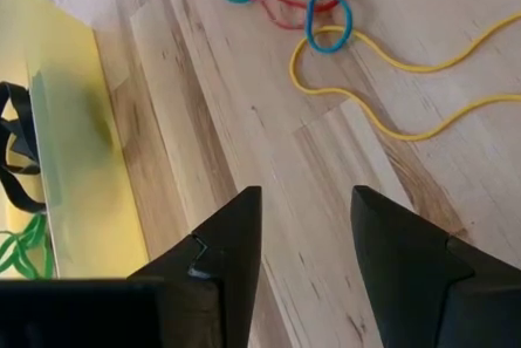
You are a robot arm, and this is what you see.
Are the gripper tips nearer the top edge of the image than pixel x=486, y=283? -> yes
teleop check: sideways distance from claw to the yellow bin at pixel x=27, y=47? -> left 17.9 centimeters
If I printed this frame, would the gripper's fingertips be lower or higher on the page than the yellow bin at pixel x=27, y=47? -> lower
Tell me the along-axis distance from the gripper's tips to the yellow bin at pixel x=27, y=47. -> 16.0 centimeters
